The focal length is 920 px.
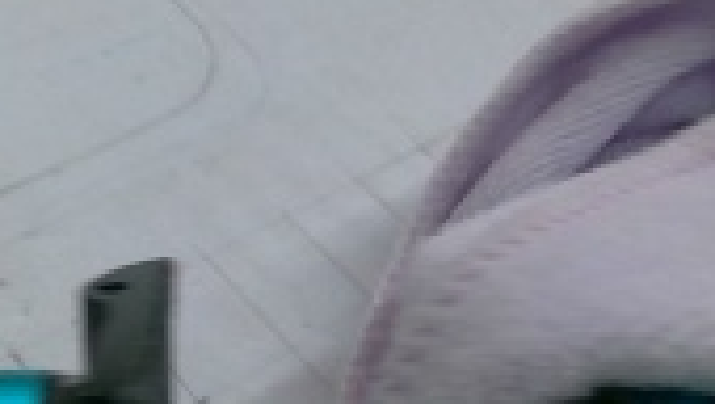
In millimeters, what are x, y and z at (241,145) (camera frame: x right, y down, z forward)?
(-24, -11, 187)

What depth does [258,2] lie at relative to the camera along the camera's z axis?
8.89 inches

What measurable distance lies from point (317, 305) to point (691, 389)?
3.41 inches

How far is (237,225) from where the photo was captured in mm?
171

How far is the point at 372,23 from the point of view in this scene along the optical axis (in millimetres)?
231

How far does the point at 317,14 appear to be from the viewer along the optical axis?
228 mm

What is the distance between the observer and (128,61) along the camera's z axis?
0.646ft

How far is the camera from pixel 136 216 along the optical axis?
0.17 meters

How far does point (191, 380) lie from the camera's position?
14.3cm

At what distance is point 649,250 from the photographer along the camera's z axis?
0.281 feet

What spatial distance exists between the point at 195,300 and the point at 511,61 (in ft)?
0.37

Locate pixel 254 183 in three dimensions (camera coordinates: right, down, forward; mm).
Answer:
(-21, -4, 180)

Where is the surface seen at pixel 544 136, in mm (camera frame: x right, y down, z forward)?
(21, -7, 111)

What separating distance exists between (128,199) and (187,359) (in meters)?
0.04

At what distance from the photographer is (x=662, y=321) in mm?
82

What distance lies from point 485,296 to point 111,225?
3.85 inches

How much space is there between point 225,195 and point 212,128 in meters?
0.02
